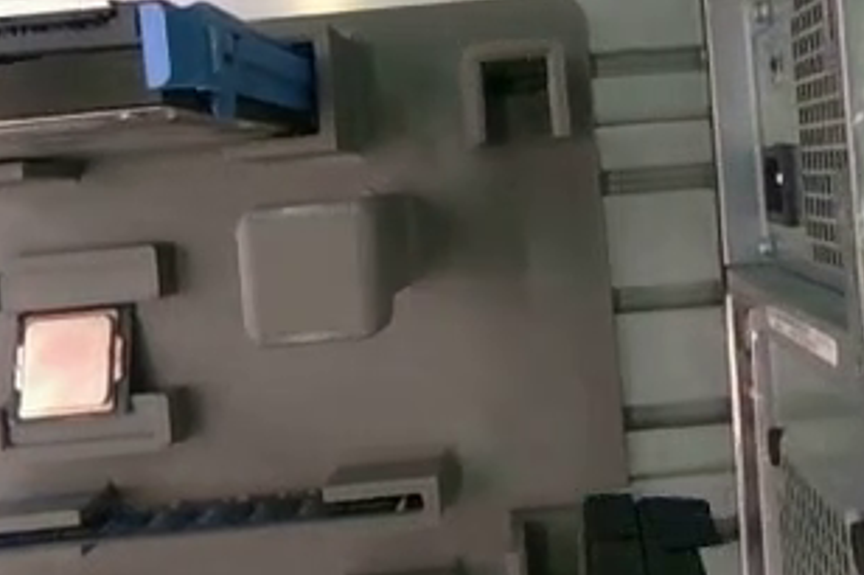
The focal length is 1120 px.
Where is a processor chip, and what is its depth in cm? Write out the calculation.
Location: (74, 352)
Endpoints: (18, 364), (122, 364)
Size in pixels = 122 - 18 = 104 px
Real size ≈ 3.4 cm
Depth = focal length · real size / size in pixels = 1120 · 3.4 / 104 = 36.6 cm
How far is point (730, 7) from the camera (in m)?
0.368
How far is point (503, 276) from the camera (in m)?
0.369
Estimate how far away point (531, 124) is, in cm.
36.6
